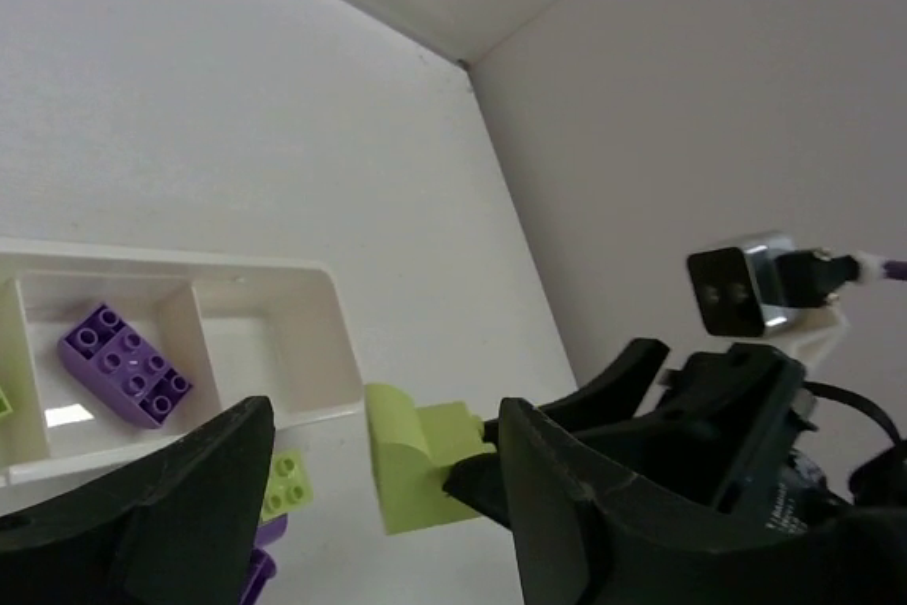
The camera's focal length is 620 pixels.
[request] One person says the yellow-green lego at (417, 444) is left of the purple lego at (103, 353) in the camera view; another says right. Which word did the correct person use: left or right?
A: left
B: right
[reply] B: right
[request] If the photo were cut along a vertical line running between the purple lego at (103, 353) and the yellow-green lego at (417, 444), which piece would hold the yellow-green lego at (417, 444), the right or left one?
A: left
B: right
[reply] B: right
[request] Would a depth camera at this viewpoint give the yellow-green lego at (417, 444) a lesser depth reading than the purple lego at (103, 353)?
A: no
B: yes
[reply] B: yes
